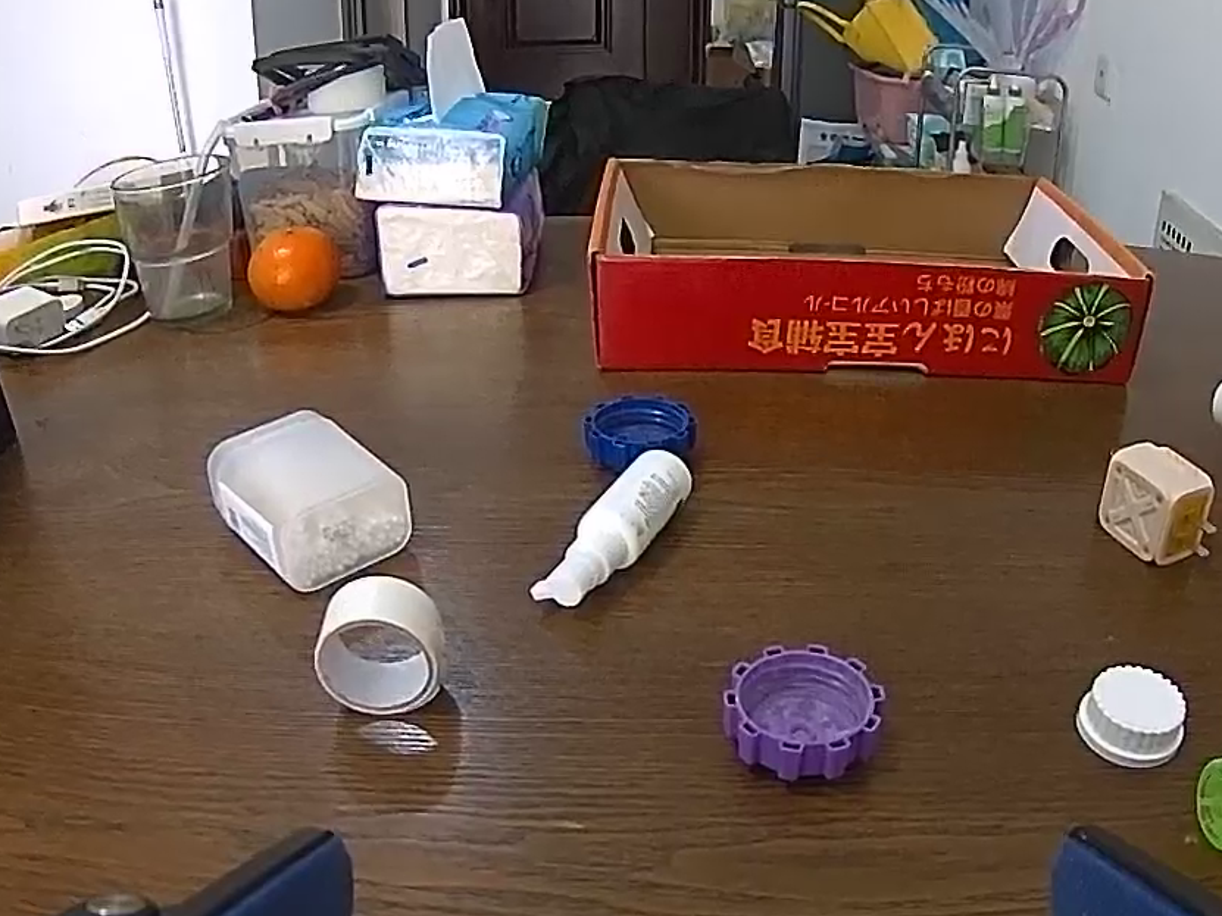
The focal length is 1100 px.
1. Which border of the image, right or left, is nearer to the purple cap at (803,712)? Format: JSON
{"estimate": "right"}
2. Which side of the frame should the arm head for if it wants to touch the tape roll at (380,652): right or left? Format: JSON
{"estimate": "left"}
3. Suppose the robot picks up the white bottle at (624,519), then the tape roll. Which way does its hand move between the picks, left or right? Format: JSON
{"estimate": "left"}
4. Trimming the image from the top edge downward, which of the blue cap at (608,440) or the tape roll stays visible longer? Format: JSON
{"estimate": "the tape roll"}
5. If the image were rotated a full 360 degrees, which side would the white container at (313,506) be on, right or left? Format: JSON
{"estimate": "left"}
